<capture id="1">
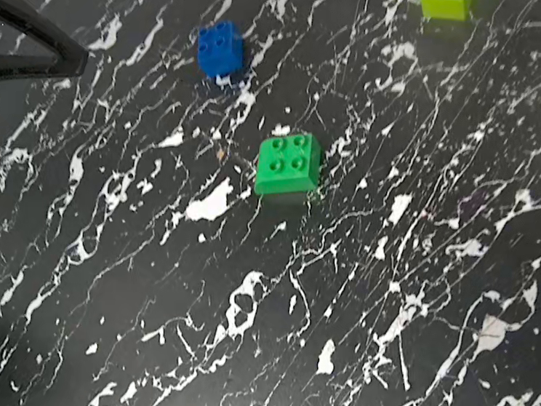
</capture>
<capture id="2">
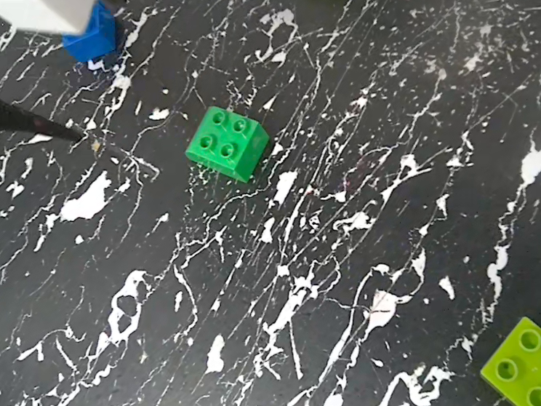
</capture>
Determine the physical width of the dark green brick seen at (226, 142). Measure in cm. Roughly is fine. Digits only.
5
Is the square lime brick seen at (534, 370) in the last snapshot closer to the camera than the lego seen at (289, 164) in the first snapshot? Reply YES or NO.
YES
